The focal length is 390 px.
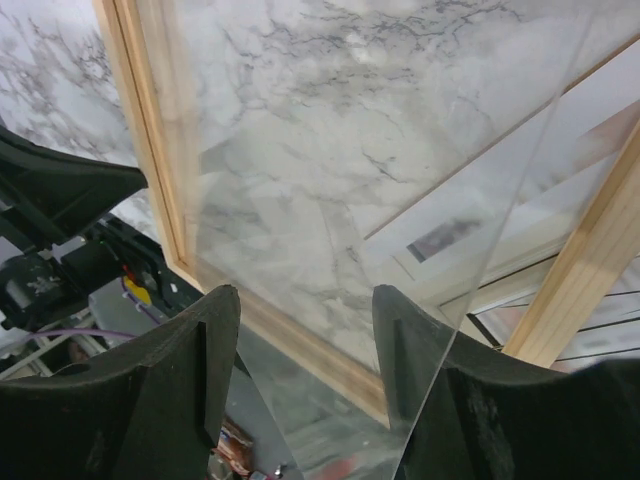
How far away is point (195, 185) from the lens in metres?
0.339

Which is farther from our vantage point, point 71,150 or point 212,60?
point 71,150

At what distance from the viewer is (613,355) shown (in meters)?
0.182

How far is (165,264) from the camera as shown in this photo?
0.483 m

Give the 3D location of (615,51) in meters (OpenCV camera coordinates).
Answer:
(0.097, -0.063, 0.129)

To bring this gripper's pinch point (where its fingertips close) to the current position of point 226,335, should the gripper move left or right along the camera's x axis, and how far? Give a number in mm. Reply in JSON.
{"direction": "left", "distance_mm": 25}

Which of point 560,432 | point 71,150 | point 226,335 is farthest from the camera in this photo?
point 71,150

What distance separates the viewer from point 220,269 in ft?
1.289

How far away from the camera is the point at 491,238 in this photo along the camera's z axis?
18.8 cm

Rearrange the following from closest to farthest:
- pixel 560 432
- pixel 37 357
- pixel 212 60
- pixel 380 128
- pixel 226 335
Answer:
pixel 560 432
pixel 226 335
pixel 380 128
pixel 212 60
pixel 37 357

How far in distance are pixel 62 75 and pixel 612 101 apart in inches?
18.02

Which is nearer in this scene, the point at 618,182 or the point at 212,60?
the point at 618,182

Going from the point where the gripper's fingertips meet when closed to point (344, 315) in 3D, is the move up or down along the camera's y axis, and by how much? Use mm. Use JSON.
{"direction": "down", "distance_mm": 37}

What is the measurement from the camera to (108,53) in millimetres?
288

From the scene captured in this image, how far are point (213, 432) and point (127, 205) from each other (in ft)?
1.347

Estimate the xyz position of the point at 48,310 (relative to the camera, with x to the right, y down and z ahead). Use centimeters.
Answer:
(-32.8, 8.2, 46.4)

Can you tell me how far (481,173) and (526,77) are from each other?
0.139 ft

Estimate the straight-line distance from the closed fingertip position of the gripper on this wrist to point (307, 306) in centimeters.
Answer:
18.4

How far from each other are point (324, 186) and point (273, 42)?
8.6cm

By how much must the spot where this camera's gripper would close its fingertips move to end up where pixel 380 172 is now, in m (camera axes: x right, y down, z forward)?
(0.038, -0.058, 0.065)

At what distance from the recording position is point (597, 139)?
143mm

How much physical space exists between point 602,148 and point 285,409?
0.426 metres

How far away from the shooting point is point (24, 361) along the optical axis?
2.275 meters

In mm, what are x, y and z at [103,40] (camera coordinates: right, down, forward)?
(-160, -147, 283)

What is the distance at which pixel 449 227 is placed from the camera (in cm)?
19.8

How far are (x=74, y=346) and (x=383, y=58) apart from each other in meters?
3.055

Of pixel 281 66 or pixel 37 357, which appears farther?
pixel 37 357
